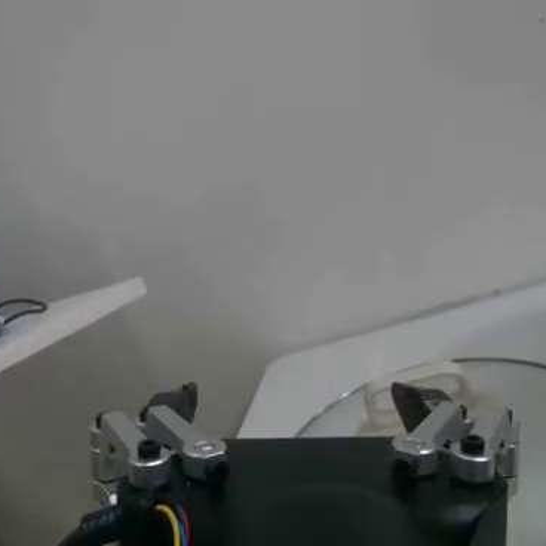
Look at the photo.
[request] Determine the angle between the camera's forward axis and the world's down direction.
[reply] 80 degrees
